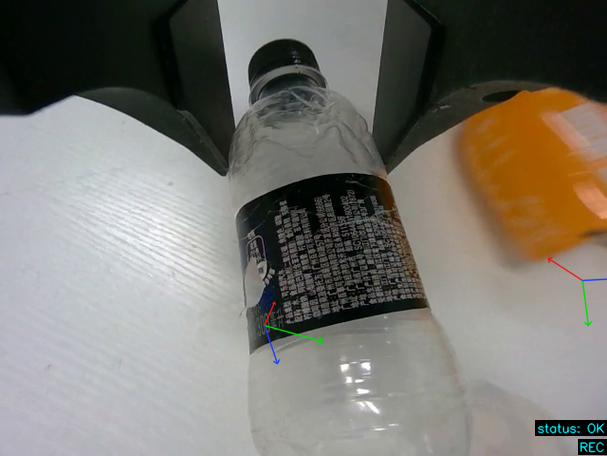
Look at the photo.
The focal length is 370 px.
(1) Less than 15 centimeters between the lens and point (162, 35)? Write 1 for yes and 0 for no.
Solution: 1
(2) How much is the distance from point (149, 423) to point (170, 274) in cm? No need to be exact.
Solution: Estimated: 7 centimeters.
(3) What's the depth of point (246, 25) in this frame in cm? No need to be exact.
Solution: The camera is 22 centimeters from point (246, 25).
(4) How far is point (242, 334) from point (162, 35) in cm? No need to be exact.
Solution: Estimated: 16 centimeters.
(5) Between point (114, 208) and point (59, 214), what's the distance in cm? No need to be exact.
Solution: Just about 3 centimeters.
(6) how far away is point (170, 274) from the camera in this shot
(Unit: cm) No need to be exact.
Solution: The depth is 19 centimeters.
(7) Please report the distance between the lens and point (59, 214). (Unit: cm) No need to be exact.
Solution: Somewhere near 19 centimeters.
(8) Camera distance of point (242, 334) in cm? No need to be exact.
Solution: Looks like 19 centimeters.
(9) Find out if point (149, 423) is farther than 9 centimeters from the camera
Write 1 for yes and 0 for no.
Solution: 1
